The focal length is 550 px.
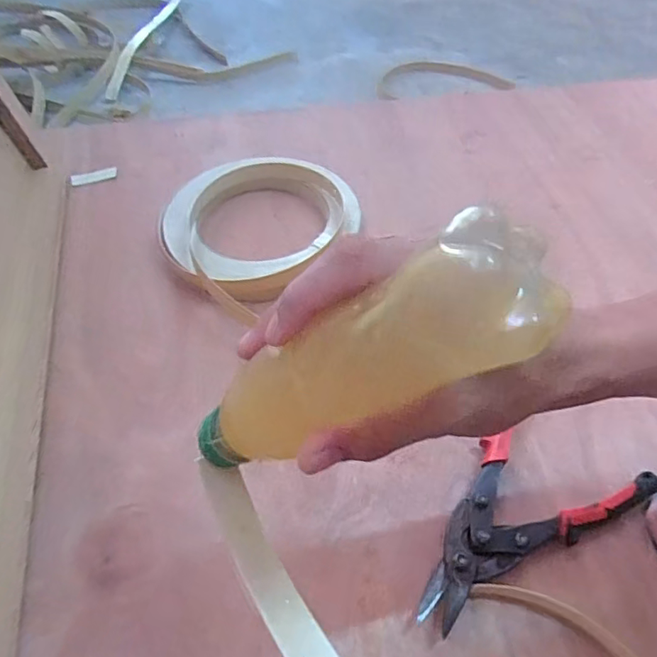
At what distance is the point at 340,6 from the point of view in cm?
124.0

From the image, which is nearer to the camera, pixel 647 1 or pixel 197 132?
pixel 197 132

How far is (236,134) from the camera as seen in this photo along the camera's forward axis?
772mm

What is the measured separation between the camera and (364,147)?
0.77 metres

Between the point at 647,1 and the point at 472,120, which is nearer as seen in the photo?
the point at 472,120

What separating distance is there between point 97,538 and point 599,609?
1.275ft

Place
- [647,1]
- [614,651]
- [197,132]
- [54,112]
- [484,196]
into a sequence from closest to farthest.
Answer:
[614,651]
[484,196]
[197,132]
[54,112]
[647,1]

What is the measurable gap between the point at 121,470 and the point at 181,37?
98.2 cm

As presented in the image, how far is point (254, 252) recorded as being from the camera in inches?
26.64

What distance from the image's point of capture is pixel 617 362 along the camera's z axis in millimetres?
254

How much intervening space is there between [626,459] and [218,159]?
59.0cm

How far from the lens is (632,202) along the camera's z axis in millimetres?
731

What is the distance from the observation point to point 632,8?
1.24 meters

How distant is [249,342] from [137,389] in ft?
1.07

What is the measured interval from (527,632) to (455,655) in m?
0.06

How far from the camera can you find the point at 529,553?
434mm

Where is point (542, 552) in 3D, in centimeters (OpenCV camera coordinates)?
(16.8, 17.6, 43.4)

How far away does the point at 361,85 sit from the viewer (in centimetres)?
105.6

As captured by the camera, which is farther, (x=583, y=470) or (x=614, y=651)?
(x=583, y=470)

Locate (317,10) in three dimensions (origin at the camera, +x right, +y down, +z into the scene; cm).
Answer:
(-2.4, -69.6, 121.0)

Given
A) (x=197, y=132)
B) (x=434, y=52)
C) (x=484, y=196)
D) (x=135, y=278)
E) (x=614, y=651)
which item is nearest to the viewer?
(x=614, y=651)

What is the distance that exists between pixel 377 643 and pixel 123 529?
0.21 meters

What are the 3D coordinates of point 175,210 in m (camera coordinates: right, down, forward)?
(-0.180, -0.139, 0.649)
